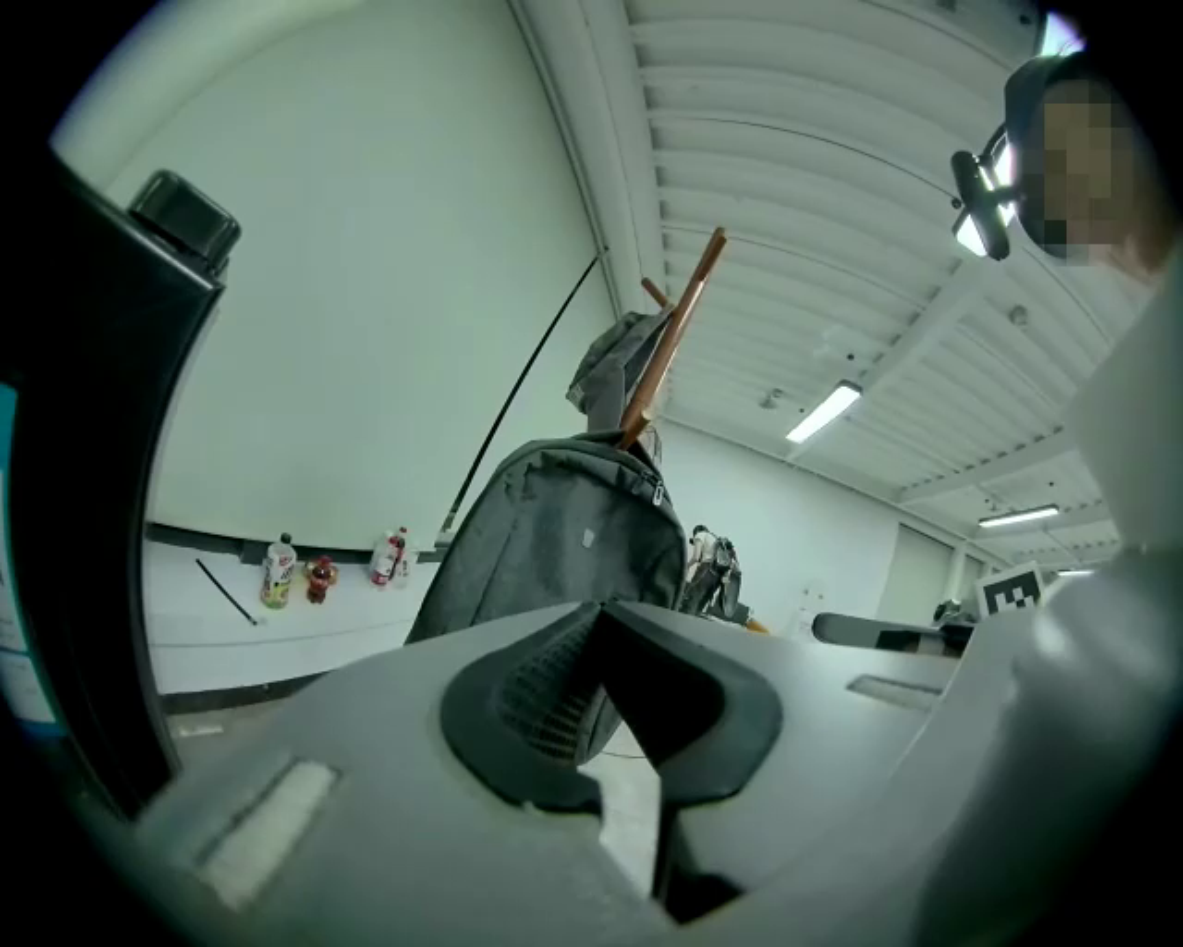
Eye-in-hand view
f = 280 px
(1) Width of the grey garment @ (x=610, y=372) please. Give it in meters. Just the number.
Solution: 0.094
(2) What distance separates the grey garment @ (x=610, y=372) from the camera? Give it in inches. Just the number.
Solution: 16.0
